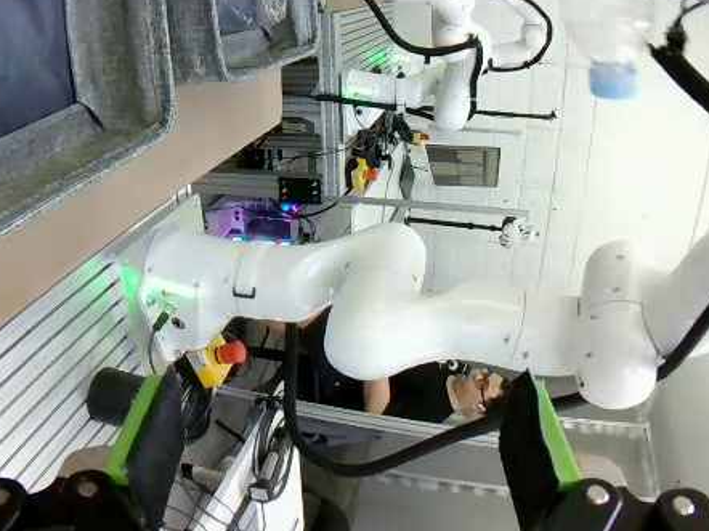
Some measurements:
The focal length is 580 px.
**Question:** how much further back is the point at 267,159 compared to the point at 331,209
**Answer:** 0.35 m

**Question:** depth from camera for the point at 348,141
**Answer:** 1.92 m

**Question:** What's the camera's distance to the point at 299,305?
**Answer:** 0.78 m

**Question:** As seen in the photo, which lies farther from the camera: the point at 538,82 or the point at 244,185?
**Answer:** the point at 538,82

**Question:** What's the distance from my viewpoint to the point at 475,482?
**Answer:** 3.25 m

